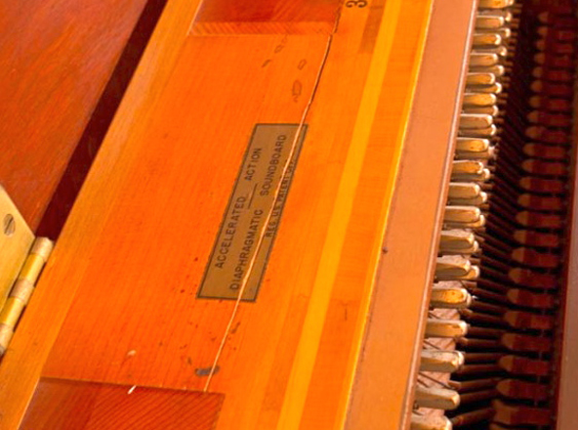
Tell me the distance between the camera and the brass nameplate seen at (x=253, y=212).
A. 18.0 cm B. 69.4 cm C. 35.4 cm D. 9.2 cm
B.
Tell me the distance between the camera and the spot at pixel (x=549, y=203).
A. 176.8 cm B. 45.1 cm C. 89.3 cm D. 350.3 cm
C.
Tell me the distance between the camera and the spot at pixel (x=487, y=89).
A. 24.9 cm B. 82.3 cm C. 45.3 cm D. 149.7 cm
B.
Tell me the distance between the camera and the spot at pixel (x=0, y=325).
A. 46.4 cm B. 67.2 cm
B.
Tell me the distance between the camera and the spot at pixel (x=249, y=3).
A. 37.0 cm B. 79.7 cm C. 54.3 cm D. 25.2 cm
B.
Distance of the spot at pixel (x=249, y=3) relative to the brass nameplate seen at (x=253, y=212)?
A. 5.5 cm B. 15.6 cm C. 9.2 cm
B.
